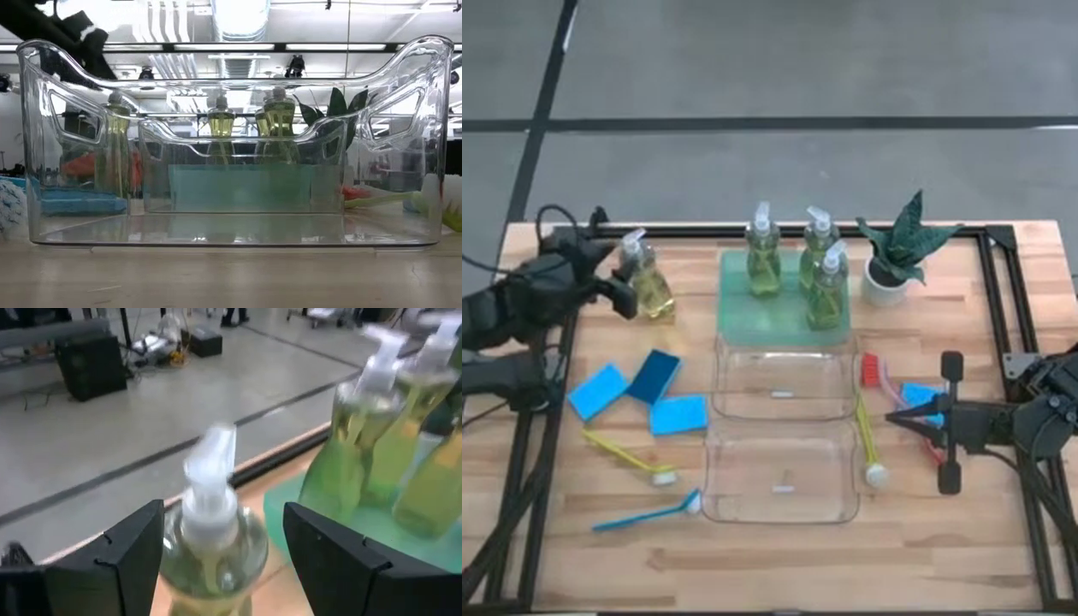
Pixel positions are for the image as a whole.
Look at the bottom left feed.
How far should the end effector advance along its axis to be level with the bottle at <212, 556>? 0.9 centimetres.
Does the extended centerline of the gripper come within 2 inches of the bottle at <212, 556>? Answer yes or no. Yes.
